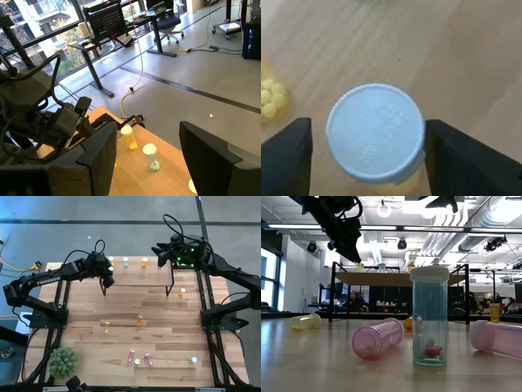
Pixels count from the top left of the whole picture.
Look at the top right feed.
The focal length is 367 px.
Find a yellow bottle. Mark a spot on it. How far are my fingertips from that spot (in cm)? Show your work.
Where the fingertips would meet: pixel (375, 137), depth ≈ 11.0 cm
Yellow bottle: pixel (374, 139), depth ≈ 9.6 cm
Forward = object depth - fingertip depth = 9.6 - 11.0 = -1.4 cm
Right of the fingertips ≈ -0.1 cm
Down from the fingertips ≈ -0.2 cm
Total distance = √(forward² + right² + down²) = √((-1.4)² + (-0.1)² + (-0.2)²) = 1.4 cm
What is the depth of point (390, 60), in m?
0.171
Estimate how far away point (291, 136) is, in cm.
9.1
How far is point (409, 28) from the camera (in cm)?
17.6
